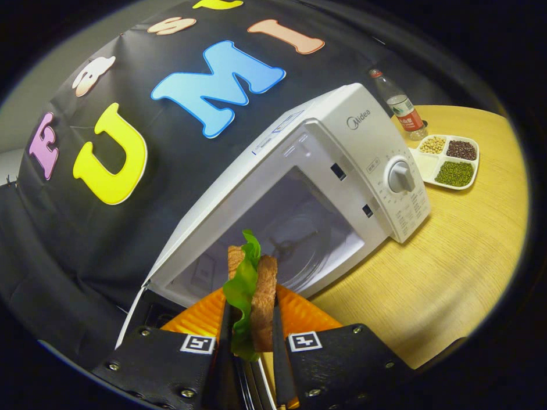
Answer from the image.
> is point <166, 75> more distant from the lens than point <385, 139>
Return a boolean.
true
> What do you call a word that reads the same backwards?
A palindrome
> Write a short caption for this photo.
A robot gripper holds bread and a green leaf in front of an open appliance on a table.
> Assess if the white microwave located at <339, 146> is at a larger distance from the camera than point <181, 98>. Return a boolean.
false
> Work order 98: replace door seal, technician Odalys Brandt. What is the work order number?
The work order number is 98.
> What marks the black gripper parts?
Each side has a small black-and-white square marker on it.
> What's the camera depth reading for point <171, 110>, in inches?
16.1
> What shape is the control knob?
Round
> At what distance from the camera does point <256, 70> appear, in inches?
16.5
